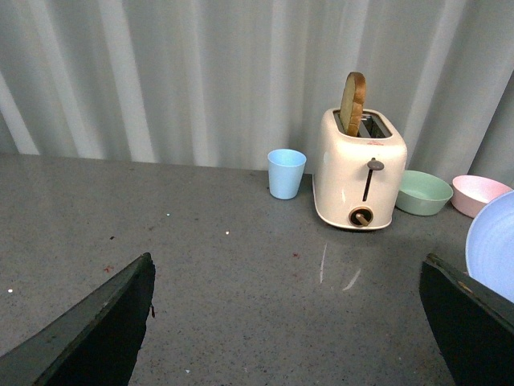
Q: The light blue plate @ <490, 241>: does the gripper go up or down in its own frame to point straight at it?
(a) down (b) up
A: (a)
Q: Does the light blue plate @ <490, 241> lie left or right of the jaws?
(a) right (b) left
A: (a)
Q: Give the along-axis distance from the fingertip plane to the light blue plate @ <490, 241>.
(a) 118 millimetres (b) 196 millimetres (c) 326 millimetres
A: (b)
